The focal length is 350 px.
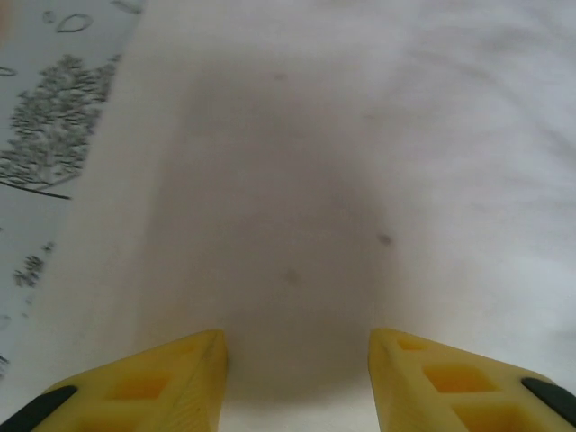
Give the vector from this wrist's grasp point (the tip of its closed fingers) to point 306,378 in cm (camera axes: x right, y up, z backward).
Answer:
(0.2, -1.1, -0.4)

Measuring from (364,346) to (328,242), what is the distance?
3.1 centimetres

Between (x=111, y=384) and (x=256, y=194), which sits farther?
(x=256, y=194)

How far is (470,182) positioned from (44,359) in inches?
5.02

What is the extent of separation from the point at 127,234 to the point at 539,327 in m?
0.122

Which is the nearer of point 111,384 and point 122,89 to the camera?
point 111,384

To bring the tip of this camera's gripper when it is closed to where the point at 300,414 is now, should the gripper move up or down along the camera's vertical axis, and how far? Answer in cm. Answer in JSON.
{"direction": "down", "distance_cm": 2.1}

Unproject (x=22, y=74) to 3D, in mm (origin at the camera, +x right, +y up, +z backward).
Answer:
(-71, 38, -92)

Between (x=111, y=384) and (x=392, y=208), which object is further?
(x=392, y=208)

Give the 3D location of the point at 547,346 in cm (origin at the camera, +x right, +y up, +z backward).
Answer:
(7.7, -3.9, -10.4)

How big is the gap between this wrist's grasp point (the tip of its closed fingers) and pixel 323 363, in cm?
1.1

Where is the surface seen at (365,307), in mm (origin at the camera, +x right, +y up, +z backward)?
(21, -26, -99)

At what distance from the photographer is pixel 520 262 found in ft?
0.342

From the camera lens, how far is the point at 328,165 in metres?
0.099

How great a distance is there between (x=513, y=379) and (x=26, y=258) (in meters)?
0.115

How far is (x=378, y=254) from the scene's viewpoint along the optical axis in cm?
10.0

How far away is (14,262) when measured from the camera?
91 mm

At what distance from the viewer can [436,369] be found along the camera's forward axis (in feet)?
0.230

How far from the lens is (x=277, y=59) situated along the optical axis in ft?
0.323

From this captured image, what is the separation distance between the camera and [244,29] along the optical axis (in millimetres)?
98

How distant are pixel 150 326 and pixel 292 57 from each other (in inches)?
3.31

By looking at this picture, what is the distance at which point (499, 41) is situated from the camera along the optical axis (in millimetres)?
105

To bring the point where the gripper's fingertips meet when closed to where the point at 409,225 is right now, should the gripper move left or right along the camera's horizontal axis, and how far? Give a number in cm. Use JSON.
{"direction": "right", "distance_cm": 3.3}

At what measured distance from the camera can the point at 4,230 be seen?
9.1cm

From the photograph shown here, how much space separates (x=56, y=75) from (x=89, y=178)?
29 mm
